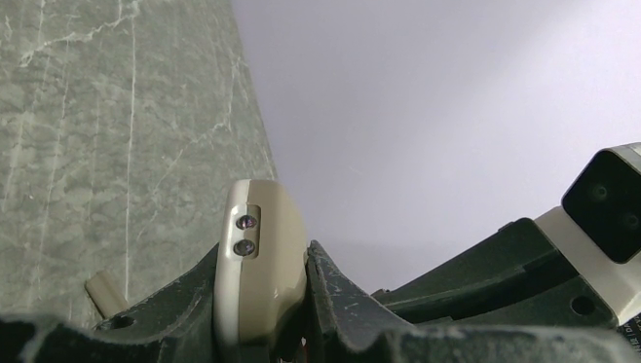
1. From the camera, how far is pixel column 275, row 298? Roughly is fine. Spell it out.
Ninety-three millimetres.
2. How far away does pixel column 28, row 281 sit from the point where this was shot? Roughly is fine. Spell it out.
Two hundred thirty-six millimetres.
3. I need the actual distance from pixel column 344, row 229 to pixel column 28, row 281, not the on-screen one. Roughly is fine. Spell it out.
Six hundred eight millimetres.
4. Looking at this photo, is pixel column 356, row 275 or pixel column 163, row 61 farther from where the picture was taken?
Pixel column 356, row 275.
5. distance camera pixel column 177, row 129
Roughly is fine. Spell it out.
Four hundred seventy-four millimetres.
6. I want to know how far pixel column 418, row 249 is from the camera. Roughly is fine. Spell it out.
Seven hundred seventy-one millimetres.
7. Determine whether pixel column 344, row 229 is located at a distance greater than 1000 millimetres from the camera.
No.
